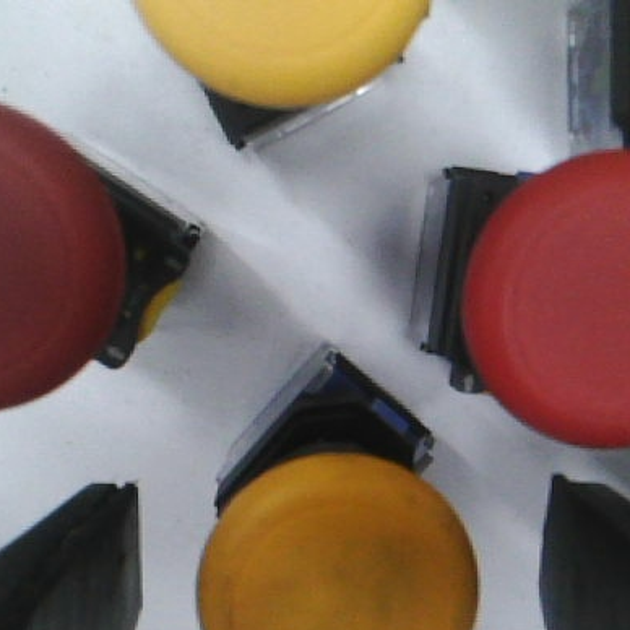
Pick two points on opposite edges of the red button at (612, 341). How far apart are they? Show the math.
Physical span ≈ 3.8 cm
Endpoints: (612, 153), (612, 445)
Span in the image = 445 - 153 = 292 px
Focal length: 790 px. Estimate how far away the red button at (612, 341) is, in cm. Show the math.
Depth = focal length * physical span / span in the image = 790 * 3.8 / 292 = 10.3 cm
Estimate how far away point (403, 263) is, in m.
0.176
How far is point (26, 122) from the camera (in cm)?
9.6
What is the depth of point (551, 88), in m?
0.171
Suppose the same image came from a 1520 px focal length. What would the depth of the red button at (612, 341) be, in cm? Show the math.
Depth = focal length * physical span / span in the image = 1520 * 3.8 / 292 = 19.8 cm
